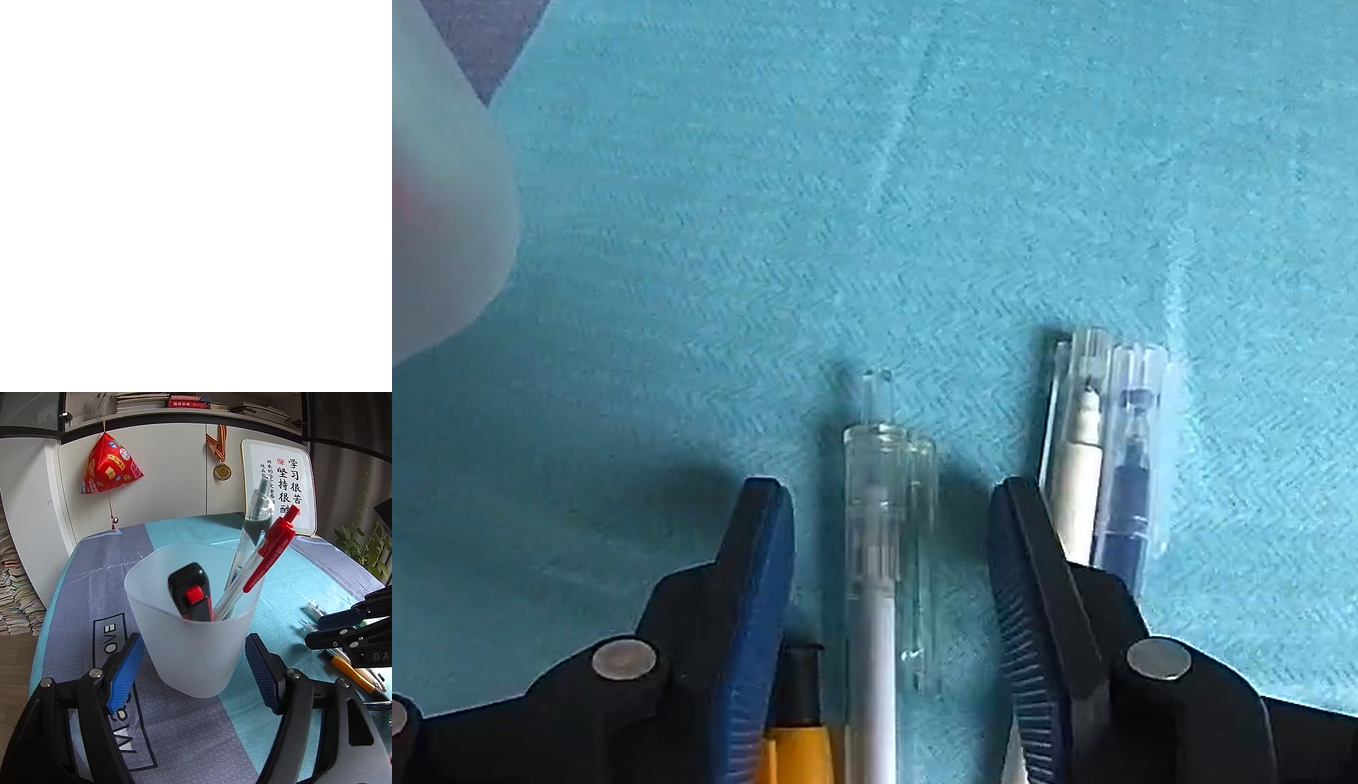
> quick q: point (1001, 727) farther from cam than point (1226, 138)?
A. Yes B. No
B. No
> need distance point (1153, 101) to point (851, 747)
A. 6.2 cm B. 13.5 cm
B. 13.5 cm
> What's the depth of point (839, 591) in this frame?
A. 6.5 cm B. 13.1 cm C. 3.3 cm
B. 13.1 cm
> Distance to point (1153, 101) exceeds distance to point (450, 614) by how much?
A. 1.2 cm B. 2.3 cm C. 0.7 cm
B. 2.3 cm
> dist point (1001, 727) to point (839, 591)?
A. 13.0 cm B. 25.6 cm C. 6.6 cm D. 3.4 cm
D. 3.4 cm
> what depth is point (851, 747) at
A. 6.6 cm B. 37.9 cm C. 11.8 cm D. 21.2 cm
C. 11.8 cm
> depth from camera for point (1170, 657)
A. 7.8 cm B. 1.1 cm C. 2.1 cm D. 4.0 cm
A. 7.8 cm
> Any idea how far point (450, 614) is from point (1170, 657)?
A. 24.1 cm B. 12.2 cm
B. 12.2 cm
